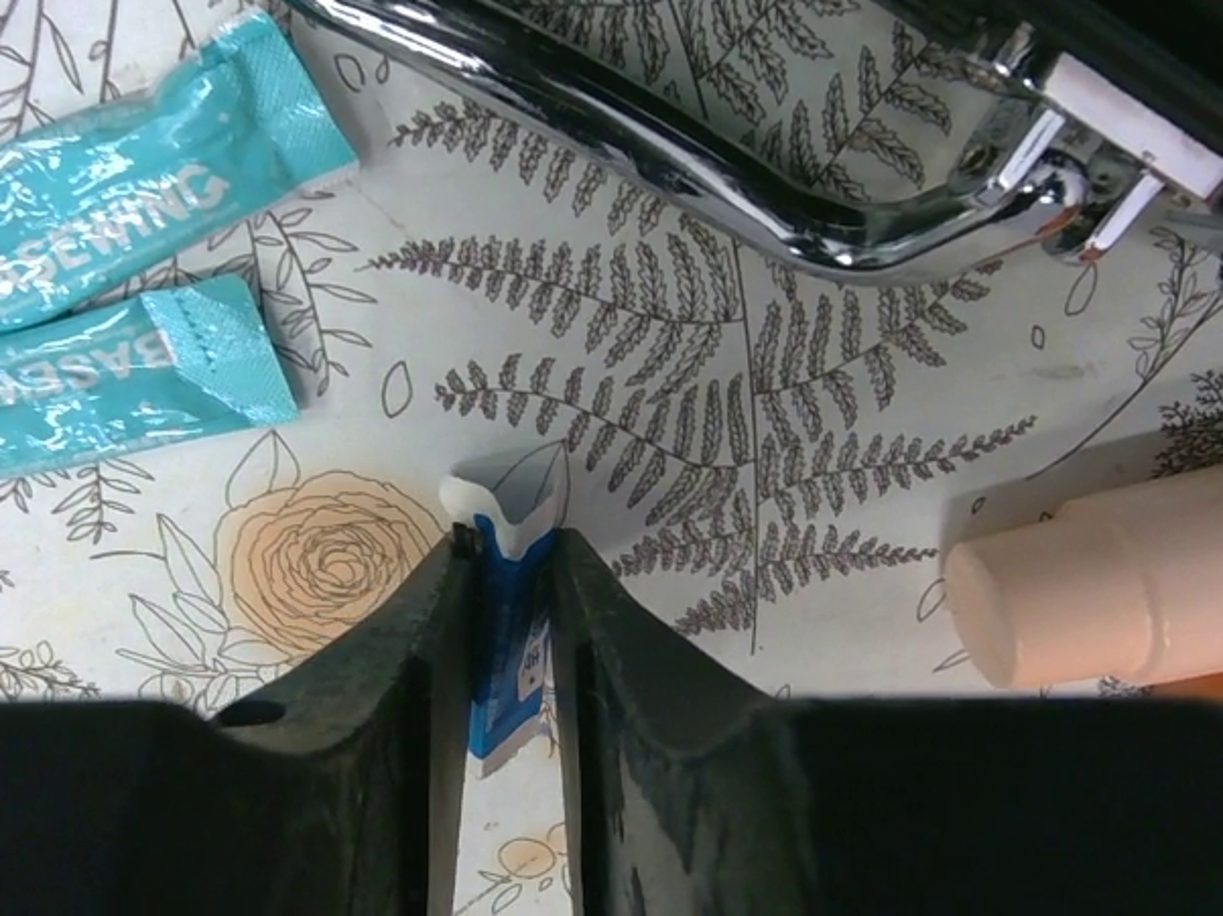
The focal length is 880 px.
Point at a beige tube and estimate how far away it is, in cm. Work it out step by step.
Position in the image: (1187, 575)
Edge pixels: (1150, 482), (1189, 677)
Size in pixels = sqrt((1189 - 1150)^2 + (677 - 482)^2) = 199 px
True size: about 3.1 cm
Depth = focal length * true size / size in pixels = 880 * 3.1 / 199 = 13.7 cm
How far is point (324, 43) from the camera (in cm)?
11.6
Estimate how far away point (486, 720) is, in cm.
14.6
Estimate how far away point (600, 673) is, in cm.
8.7
